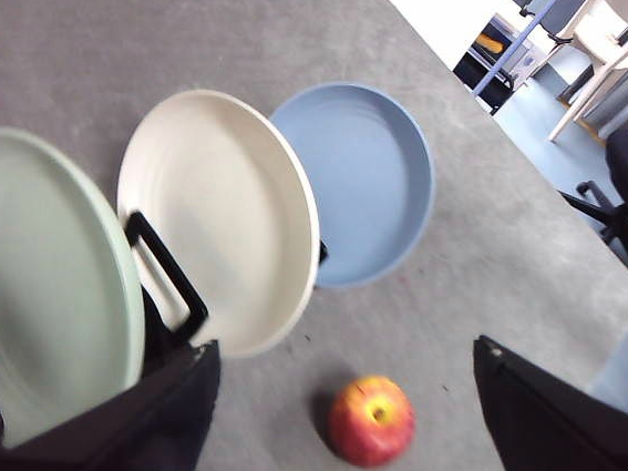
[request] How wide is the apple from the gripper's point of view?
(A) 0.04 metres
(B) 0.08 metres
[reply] (B)
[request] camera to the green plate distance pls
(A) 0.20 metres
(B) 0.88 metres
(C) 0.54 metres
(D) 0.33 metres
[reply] (D)
